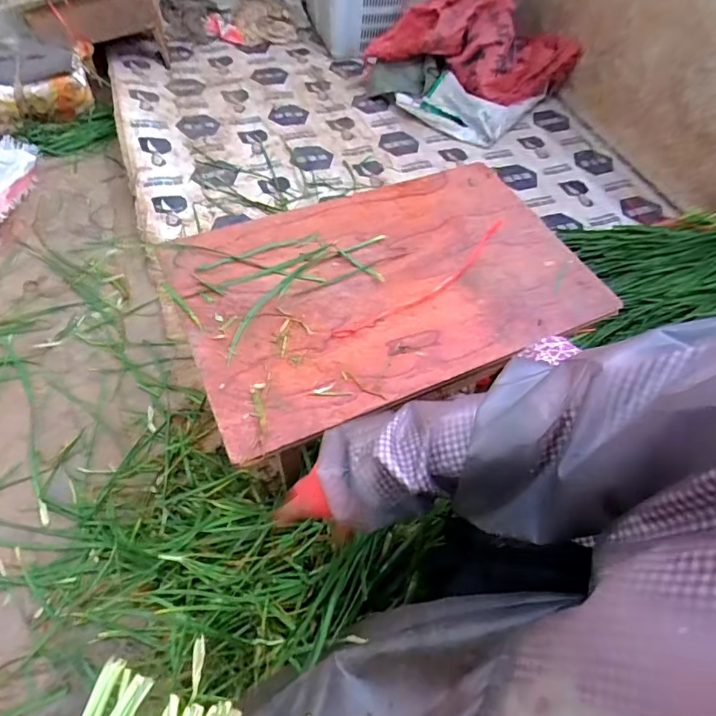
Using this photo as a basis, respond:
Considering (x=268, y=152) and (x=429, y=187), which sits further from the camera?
(x=268, y=152)

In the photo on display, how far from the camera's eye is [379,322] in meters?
0.69

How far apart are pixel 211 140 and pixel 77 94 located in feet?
1.56

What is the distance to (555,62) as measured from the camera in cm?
163.3

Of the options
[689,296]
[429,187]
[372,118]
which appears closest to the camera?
[429,187]

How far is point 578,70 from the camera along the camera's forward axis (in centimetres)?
164.5

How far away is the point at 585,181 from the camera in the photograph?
5.130 ft

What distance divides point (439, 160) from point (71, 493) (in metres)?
1.39

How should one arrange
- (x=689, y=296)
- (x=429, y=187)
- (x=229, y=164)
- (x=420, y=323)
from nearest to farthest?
1. (x=420, y=323)
2. (x=429, y=187)
3. (x=689, y=296)
4. (x=229, y=164)

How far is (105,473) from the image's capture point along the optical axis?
0.97 m

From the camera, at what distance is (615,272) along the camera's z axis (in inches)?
47.21

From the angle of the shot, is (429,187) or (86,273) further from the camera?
(86,273)

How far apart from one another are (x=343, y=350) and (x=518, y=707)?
0.44 metres

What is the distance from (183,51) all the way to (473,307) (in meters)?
2.12

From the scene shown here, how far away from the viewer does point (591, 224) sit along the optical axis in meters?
1.42

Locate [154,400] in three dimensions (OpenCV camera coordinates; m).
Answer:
(-0.434, 0.090, 1.050)

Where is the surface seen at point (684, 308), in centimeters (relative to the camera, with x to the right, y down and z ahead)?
(72.1, -10.9, 108.7)

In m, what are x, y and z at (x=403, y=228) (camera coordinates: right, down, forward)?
(0.074, -0.213, 0.811)

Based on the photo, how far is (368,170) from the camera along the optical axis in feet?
5.14

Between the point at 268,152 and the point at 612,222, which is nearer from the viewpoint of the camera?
the point at 612,222

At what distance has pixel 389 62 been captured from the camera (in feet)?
6.17

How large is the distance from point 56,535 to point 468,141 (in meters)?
1.62

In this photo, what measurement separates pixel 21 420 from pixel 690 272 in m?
1.52
